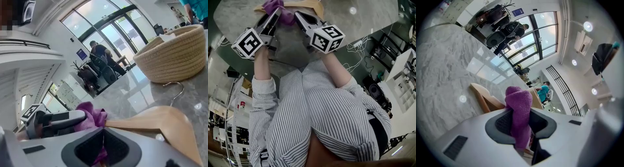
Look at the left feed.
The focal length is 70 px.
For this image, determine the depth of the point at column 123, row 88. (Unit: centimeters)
Around 29.3 cm
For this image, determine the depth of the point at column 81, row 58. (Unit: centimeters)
Around 285.7 cm
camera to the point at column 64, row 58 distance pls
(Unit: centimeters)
Around 285.5 cm
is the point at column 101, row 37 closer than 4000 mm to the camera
Yes
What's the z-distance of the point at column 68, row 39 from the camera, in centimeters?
Around 266.9 cm
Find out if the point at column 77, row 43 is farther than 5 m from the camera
No
